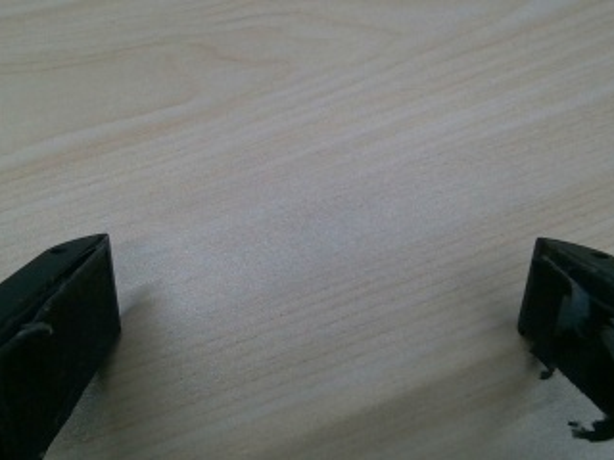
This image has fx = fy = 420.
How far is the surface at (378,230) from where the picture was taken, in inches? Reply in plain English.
The surface at (378,230) lies at roughly 4.3in from the camera.
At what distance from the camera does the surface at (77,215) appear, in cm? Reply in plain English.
The surface at (77,215) has a depth from the camera of 10.9cm.
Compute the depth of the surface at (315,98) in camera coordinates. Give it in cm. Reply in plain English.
The distance between the lens and the surface at (315,98) is 12.7cm.
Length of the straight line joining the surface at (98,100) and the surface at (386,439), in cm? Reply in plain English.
In the real scene, the surface at (98,100) and the surface at (386,439) are separated by 12.4cm, point to point.
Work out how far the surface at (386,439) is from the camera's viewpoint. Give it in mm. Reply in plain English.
Looking through the camera, the surface at (386,439) is about 90mm away.
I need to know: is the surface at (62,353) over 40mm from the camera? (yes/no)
yes
